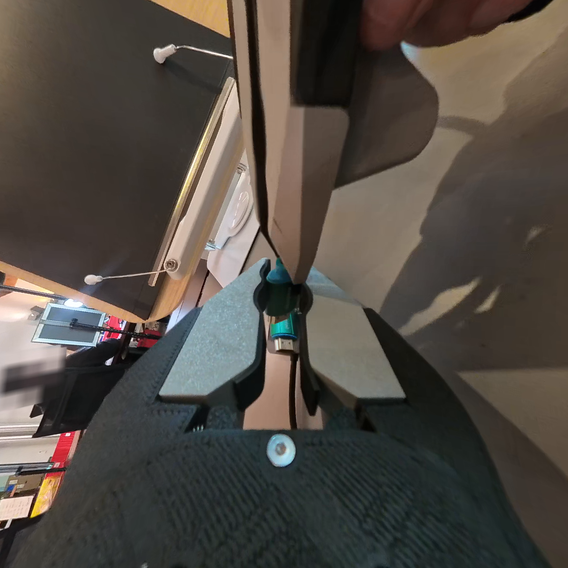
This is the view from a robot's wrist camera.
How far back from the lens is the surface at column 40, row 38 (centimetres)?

22.8 cm

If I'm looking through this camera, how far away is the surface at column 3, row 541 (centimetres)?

137.5 cm

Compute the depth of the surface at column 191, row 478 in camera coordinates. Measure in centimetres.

4.6 cm

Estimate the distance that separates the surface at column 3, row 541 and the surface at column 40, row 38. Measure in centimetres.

248.7 cm

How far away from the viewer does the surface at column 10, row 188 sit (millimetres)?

237 mm

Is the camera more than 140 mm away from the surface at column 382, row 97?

no

